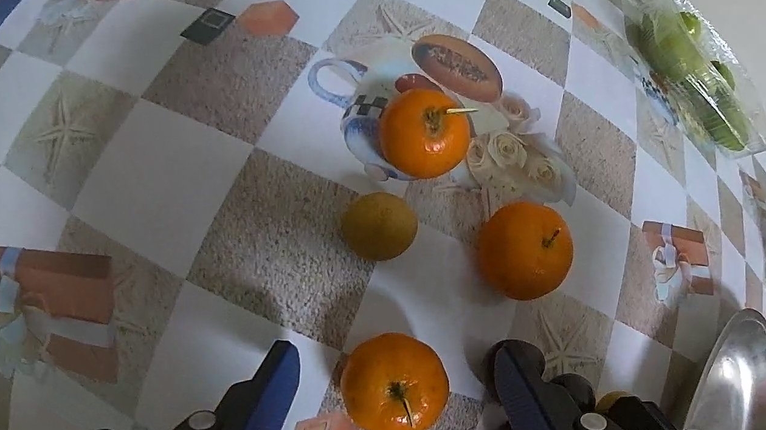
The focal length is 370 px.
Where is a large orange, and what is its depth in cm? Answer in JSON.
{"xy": [524, 243], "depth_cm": 13.4}
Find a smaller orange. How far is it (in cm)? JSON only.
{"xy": [422, 139], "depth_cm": 13.5}
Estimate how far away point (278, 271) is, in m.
0.138
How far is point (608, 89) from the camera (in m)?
0.214
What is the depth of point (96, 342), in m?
0.110
